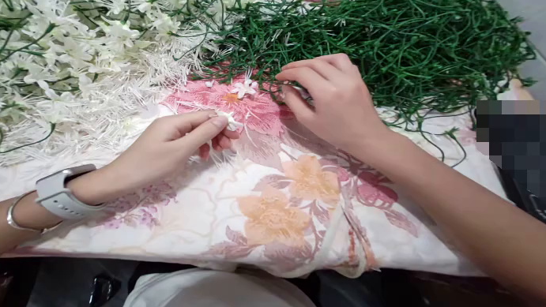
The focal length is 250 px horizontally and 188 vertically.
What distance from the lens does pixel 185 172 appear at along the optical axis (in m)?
0.25

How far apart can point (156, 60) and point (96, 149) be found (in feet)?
0.49

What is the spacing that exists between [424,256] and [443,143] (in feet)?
0.50

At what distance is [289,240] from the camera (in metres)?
0.25

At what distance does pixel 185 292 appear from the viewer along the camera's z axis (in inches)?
13.75

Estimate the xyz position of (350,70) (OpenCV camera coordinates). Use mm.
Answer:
(68, -100, 236)

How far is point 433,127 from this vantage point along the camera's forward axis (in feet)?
1.11

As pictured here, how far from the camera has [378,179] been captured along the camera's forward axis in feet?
0.97

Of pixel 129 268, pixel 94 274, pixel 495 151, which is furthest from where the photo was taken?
pixel 129 268

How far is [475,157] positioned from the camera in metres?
0.33

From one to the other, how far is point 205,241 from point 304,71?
222 millimetres

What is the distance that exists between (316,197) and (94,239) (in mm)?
215

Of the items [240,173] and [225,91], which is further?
[225,91]

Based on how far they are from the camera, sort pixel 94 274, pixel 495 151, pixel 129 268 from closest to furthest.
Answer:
pixel 495 151 < pixel 94 274 < pixel 129 268

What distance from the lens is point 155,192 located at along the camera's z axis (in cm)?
23.5

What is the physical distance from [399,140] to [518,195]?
0.634ft

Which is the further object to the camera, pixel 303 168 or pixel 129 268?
pixel 129 268

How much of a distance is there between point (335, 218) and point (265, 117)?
148mm

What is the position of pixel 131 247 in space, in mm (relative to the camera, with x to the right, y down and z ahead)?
(-128, 113, 218)

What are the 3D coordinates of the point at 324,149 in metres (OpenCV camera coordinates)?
(0.051, -0.008, 0.291)

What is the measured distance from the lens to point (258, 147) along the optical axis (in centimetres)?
27.5

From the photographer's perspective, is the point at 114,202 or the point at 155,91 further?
the point at 155,91

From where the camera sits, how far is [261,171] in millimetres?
266
